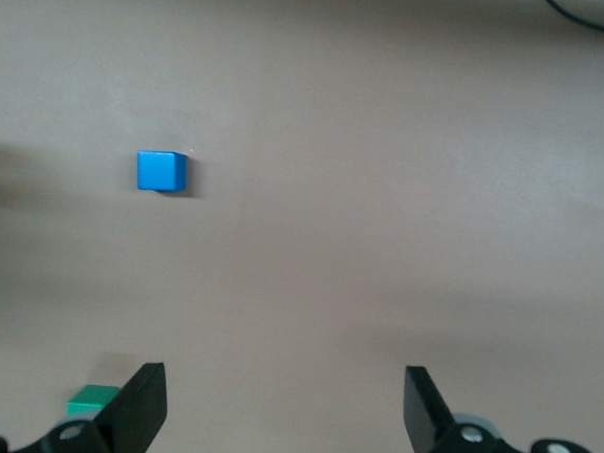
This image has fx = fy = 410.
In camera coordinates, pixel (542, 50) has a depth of 55 cm.
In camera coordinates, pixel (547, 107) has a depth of 56 cm.
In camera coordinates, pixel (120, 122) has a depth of 57 cm.
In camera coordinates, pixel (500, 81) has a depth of 56 cm.
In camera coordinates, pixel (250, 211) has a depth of 58 cm.
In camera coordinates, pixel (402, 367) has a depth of 60 cm.
